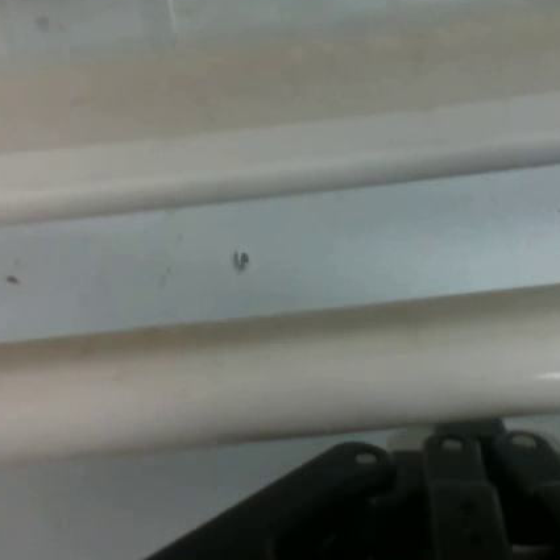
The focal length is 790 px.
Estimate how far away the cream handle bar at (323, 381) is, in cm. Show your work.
Actual size ≈ 2.1 cm
Edge pixels: (317, 315), (328, 432)
Size in the image = √((328 - 317)² + (432 - 315)²) = 118 px
Depth = focal length · actual size / size in the image = 790 · 2.1 / 118 = 14.1 cm
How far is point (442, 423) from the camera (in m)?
0.14
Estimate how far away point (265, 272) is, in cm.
27.4
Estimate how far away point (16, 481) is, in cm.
25.9
